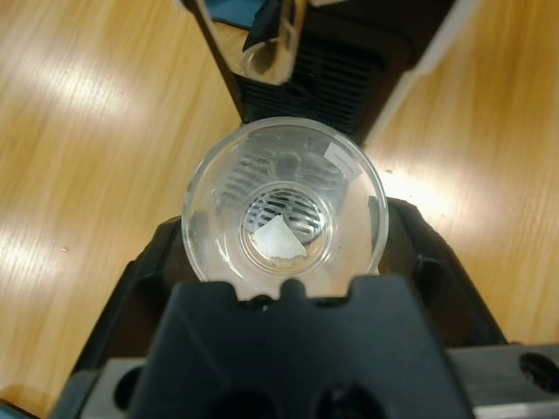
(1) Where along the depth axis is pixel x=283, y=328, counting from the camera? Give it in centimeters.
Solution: Around 4.9 centimeters.
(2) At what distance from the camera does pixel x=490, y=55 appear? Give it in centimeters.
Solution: Around 21.1 centimeters.
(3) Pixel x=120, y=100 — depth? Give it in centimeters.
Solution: Around 21.8 centimeters.
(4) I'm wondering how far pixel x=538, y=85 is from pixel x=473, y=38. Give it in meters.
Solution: Around 0.066 meters.
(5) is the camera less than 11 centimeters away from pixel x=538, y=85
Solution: No.
